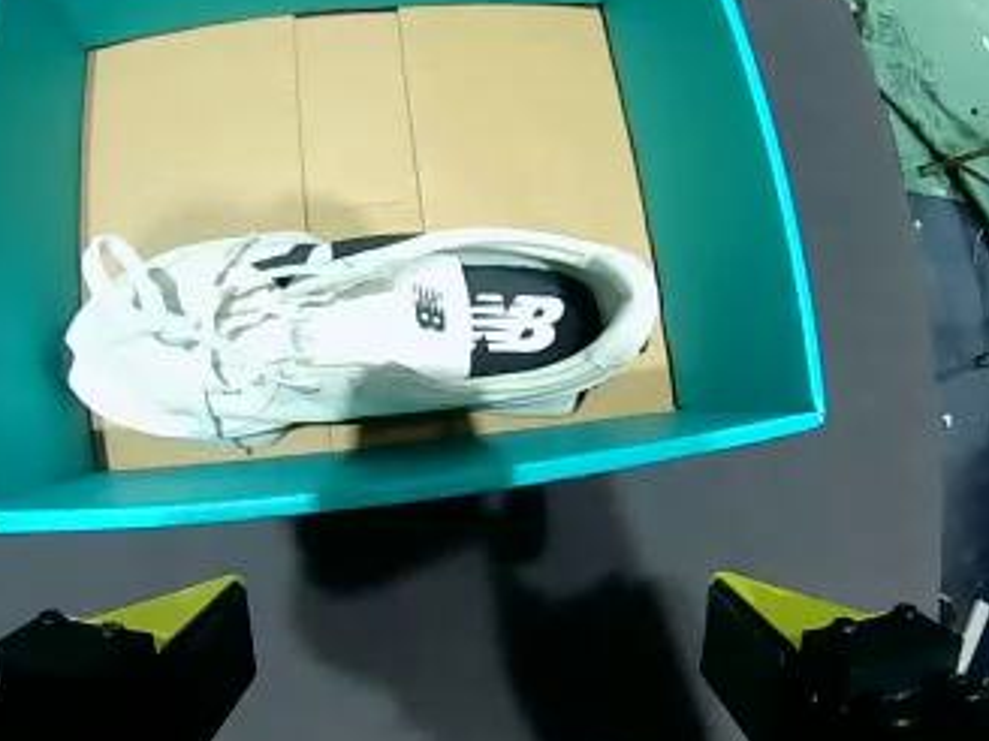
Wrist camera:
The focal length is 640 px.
How wide does the hand have to open to take the white shoe in inches? A rough figure will do.
3

distance from camera to the white shoe in inches? A rough figure will do.
10

